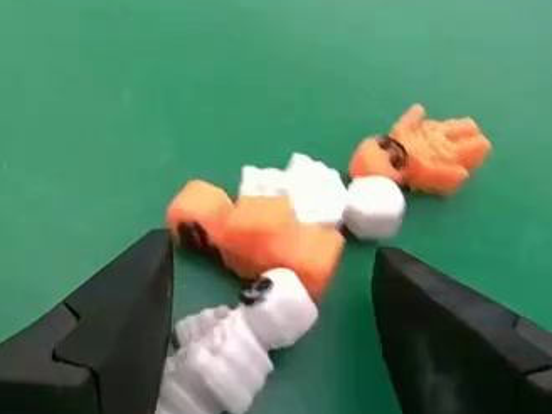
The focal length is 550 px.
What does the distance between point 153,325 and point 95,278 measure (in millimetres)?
14

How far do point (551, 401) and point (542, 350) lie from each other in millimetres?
11

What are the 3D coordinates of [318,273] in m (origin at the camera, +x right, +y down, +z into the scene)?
(0.008, 0.013, 0.109)

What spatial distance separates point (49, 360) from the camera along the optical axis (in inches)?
2.38

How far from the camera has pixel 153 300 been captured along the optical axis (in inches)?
3.56

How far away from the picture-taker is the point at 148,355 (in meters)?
0.09

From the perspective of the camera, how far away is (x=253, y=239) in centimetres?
10.8

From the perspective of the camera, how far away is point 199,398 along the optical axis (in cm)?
9.6

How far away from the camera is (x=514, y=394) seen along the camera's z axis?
0.217 feet

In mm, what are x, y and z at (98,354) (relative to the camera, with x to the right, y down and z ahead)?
(-22, 18, 65)

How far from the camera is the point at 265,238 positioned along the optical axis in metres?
0.11

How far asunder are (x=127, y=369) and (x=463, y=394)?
1.81 inches

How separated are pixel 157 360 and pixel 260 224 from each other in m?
0.03

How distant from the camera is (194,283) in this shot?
11.4 centimetres

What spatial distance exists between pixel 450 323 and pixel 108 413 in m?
0.05

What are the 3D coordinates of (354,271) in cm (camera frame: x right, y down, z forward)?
(1.7, 1.4, 12.4)

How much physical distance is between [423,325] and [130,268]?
1.85 inches

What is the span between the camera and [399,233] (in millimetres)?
129
